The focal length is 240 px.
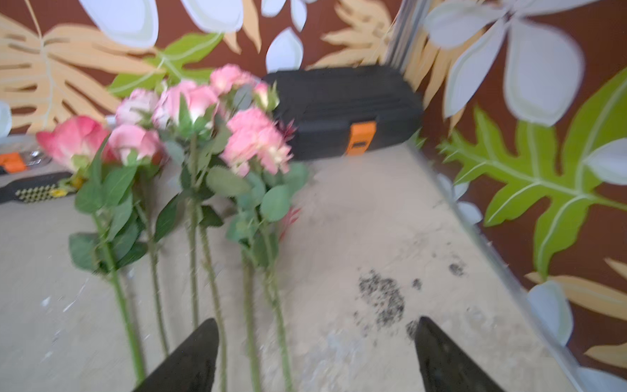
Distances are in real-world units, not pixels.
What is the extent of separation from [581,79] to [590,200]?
118 mm

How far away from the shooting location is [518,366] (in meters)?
0.25

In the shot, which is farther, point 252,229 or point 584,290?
point 584,290

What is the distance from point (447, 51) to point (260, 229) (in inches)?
15.41

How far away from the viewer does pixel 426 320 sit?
0.294 feet

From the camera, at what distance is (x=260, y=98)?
30.2 cm

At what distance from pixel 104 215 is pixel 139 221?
3.2cm

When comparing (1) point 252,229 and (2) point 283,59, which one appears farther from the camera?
(2) point 283,59

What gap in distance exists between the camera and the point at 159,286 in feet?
0.83

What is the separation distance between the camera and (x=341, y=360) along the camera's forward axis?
23.3cm

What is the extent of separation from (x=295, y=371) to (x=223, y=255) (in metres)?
0.14

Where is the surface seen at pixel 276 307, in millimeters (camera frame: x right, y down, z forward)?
(-37, 102, 233)

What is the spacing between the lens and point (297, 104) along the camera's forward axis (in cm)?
33.4

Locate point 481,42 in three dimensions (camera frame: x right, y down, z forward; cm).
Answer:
(23.4, -19.8, 32.6)

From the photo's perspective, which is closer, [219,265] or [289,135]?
[219,265]

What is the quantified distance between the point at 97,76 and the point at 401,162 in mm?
470

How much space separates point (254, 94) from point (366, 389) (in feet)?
1.07

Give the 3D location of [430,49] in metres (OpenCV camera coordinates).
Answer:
(0.203, -0.237, 0.409)

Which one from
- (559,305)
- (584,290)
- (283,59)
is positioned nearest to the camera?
(584,290)

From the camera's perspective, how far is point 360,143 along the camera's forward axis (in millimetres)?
357

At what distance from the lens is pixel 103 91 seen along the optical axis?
14.09 inches

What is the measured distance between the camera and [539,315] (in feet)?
1.07

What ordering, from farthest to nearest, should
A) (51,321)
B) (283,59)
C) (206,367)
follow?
(283,59), (51,321), (206,367)
